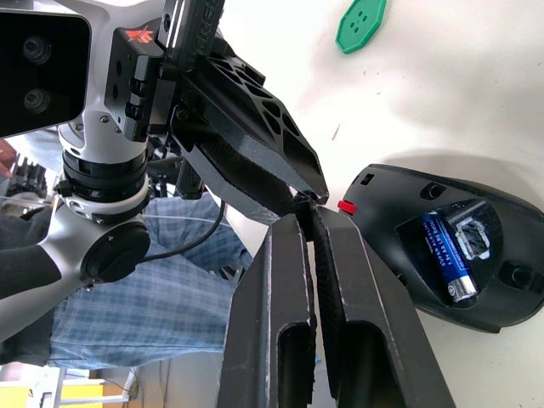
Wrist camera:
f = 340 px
The distance from the camera to the flat green disc is 25.5 cm.
The object referred to as the blue battery is roughly 3.7 cm long.
